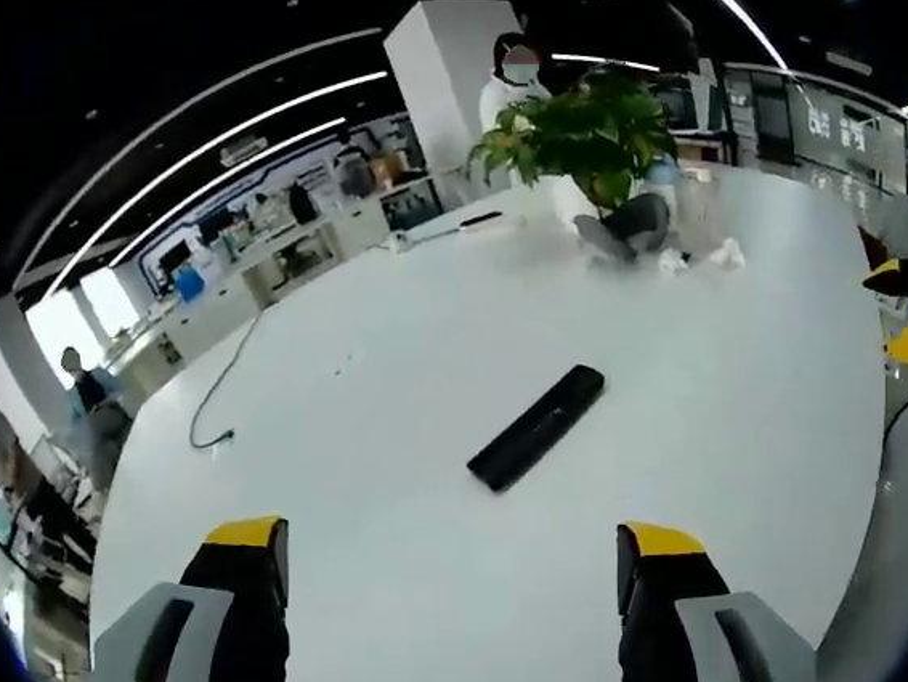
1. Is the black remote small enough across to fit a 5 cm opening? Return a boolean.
True
